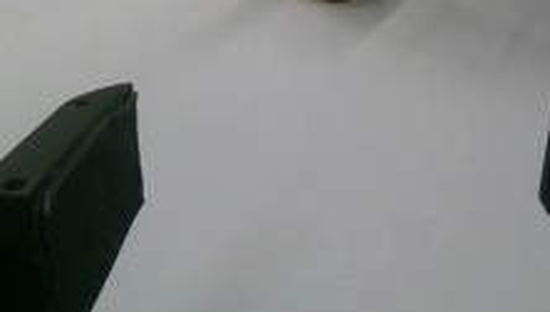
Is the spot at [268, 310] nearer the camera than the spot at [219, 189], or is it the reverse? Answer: spot at [268, 310]
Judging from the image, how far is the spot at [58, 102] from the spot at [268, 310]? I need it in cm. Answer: 16.5
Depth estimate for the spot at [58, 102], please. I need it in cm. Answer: 29.3
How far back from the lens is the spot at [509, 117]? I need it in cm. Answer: 31.5
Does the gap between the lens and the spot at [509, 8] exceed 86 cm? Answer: No
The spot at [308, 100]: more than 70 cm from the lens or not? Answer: No
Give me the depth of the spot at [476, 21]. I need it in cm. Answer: 39.2
